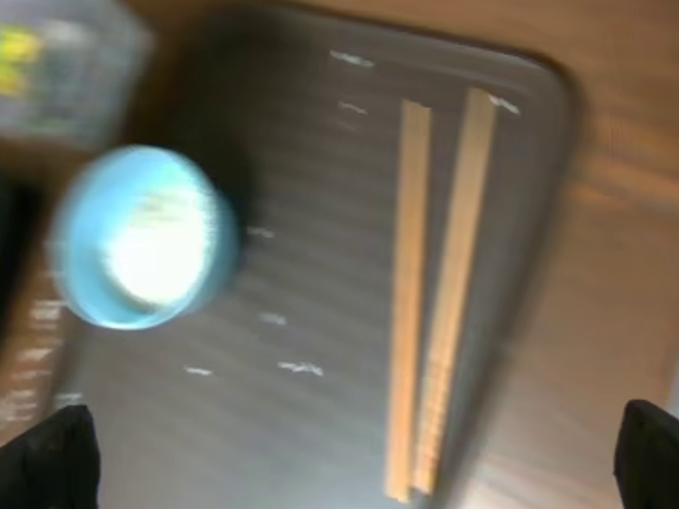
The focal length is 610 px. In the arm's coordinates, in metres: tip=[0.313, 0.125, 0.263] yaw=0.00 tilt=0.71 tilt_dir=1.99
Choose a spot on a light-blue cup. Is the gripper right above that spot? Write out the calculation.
Light-blue cup: at (138, 170)
Spot straight below the gripper: (524, 386)
Error right in the image ≈ -0.255 m
Error up in the image ≈ 0.146 m
Image right, in the arm's axes = (cos(yaw), sin(yaw)) = (cos(0.00), sin(0.00)) = (1.000, 0.000)
Image up, in the arm's axes = (-sin(yaw), cos(yaw)) = (0.000, 1.000)
Move = error right × image right + error up × image up = -0.255 × (1.000, 0.000) + 0.146 × (0.000, 1.000) = (-0.255, 0.146) m
Goal = tip + move = (0.313, 0.125) + (-0.255, 0.146) = (0.058, 0.271) m
Length of the move = √((-0.255)² + 0.146²) = 0.294 m
Lined up (within 0.02 m)? 0.294 ≥ 0.02, so no
